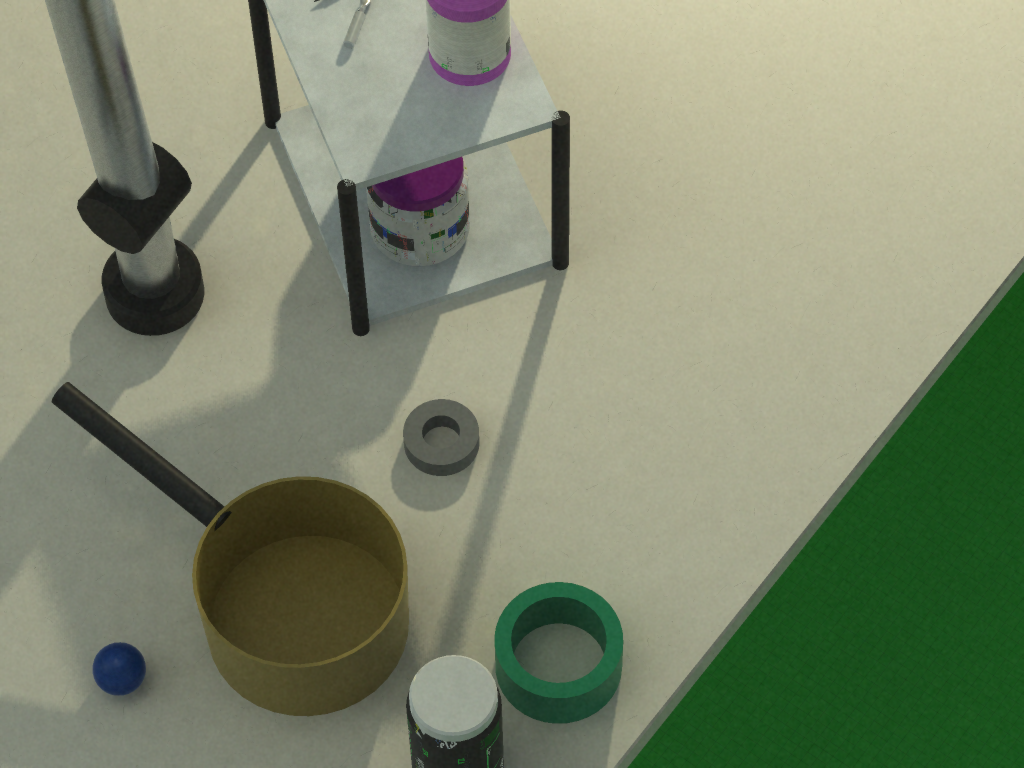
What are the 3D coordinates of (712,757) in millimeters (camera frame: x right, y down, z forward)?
(207, 386, 3172)

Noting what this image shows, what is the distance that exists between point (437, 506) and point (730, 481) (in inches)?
9.68

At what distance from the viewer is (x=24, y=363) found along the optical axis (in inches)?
103.61

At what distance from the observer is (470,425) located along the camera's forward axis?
2.573 meters

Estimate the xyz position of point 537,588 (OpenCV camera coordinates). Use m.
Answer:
(0.020, 0.164, 2.461)

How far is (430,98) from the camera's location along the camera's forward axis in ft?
8.216

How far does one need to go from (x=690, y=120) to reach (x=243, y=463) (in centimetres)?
52.2

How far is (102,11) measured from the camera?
230.9 centimetres

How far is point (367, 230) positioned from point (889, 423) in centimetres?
48.6

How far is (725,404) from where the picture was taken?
2602 millimetres

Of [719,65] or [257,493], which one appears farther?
[719,65]

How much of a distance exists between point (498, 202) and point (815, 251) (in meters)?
0.281

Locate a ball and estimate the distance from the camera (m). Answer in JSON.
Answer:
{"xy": [119, 668], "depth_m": 2.437}

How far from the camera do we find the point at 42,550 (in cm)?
253.8

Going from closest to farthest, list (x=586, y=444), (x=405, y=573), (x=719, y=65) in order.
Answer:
(x=405, y=573) < (x=586, y=444) < (x=719, y=65)

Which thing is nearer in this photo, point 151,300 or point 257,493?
point 257,493

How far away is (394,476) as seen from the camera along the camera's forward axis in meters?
2.570

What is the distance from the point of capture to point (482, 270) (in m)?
2.664
